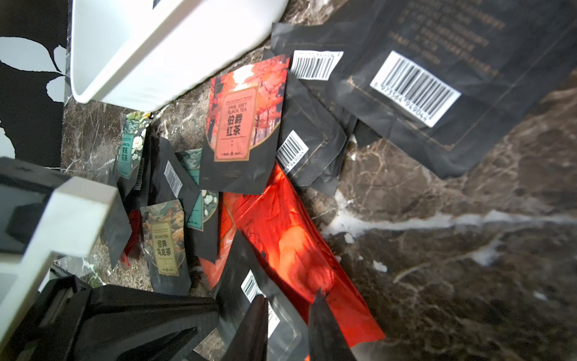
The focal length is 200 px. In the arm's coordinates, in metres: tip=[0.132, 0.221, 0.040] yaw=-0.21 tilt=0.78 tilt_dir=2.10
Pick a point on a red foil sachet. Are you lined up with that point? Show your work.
Red foil sachet: at (296, 250)
Spot straight below the gripper: (302, 289)
Gap right in the image: about -0.004 m
Gap up in the image: about 0.019 m
Image right, in the arm's axes = (cos(yaw), sin(yaw)) = (cos(-0.21), sin(-0.21)) = (0.978, -0.208)
Image up, in the arm's axes = (-sin(yaw), cos(yaw)) = (0.208, 0.978)
Move = gap right * image right + gap up * image up = -0.004 * (0.978, -0.208) + 0.019 * (0.208, 0.978) = (0.000, 0.019) m
Goal = tip + move = (0.132, 0.221) + (0.000, 0.019) = (0.132, 0.240) m
Length of the move = sqrt(0.000^2 + 0.019^2) = 0.019 m
Lined up (within 0.02 m)? 0.019 < 0.02, so yes
